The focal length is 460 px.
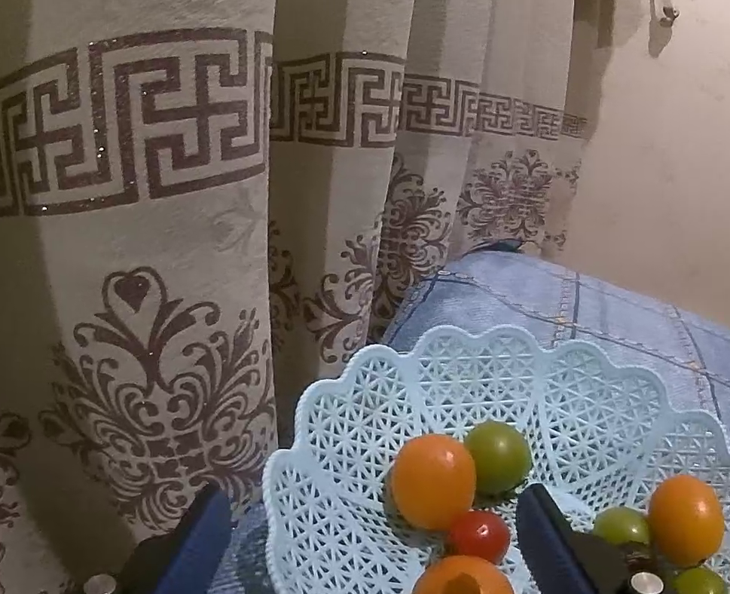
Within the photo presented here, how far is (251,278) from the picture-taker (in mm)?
165

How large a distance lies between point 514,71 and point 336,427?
53.0cm

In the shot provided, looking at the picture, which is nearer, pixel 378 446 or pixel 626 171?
pixel 378 446

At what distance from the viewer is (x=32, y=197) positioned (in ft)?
0.382

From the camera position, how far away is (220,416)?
0.168 metres

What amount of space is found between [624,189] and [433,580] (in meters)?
1.091

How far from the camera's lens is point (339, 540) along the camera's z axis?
0.514ft

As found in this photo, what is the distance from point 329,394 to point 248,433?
0.038m

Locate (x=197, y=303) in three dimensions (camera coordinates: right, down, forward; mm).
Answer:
(-55, 1, 146)

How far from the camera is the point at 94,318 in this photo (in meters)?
0.132

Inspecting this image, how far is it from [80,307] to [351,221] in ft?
0.480

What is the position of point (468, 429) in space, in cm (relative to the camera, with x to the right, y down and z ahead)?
(5.3, 6.6, 22.5)

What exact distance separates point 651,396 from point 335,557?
0.181 metres

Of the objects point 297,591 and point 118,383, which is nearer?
point 297,591

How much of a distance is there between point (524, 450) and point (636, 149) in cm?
101.6

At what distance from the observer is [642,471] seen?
0.196m

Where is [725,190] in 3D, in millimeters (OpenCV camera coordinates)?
(838, -293, 832)

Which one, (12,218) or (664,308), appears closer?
(12,218)

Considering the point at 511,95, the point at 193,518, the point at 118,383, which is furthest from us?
the point at 511,95

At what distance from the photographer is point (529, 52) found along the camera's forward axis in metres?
0.547

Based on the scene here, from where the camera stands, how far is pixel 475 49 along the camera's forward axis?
36.4 cm

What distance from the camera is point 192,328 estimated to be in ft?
0.484

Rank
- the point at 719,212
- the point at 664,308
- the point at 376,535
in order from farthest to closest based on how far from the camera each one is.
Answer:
the point at 719,212 > the point at 664,308 > the point at 376,535
